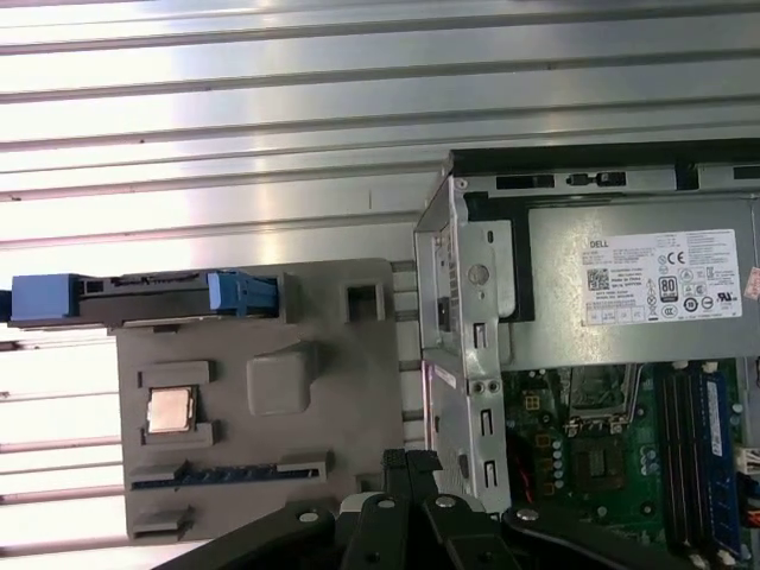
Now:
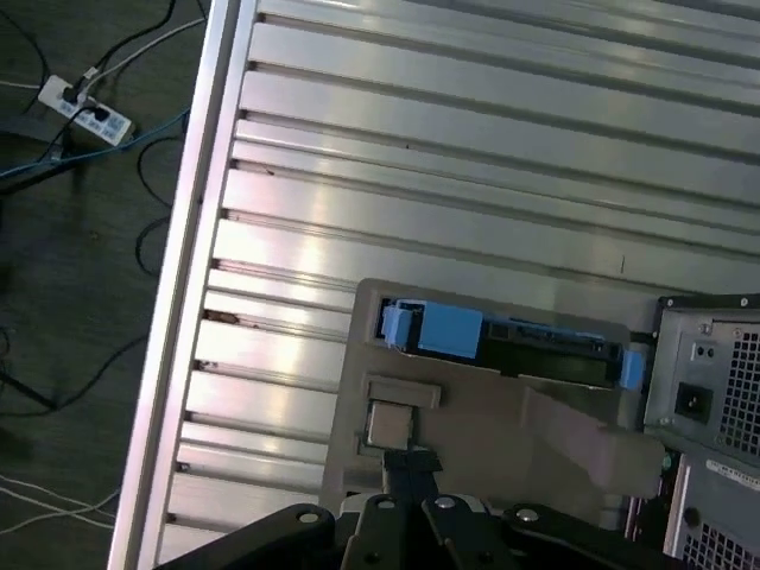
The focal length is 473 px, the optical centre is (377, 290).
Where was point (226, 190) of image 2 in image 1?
out of view
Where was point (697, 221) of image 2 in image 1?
[437, 140]
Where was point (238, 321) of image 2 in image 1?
[18, 347]
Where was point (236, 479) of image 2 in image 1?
[48, 497]
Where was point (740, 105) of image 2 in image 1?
[451, 20]
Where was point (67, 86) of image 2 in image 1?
out of view
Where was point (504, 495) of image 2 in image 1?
[306, 447]
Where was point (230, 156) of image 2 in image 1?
out of view
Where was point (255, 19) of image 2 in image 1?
out of view
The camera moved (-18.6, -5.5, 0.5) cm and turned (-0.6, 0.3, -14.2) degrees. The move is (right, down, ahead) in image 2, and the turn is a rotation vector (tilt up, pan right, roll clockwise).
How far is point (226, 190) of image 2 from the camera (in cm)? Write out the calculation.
Same point in image 1: out of view, so can't triangulate
Depth by eye ≈ 37.0 cm
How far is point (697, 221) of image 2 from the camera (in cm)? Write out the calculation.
Same point in image 1: (437, 140)
Lens distortion: small
Without the rotation = (437, 140) rotated by (0.6, -0.3, 14.2) degrees = (470, 154)
Parallax in x = 470 − 697 = -227 px
Pixels from centre = 470 − 377 = 93 px
Depth = (focal length × move right − pixels from centre × move ahead) ÷ parallax = (473 × (-18.6) − 93 × 0.5) ÷ (-227) = (-8797.8 − 46.5) ÷ (-227) = -8844.3 ÷ (-227) = 39.0 cm
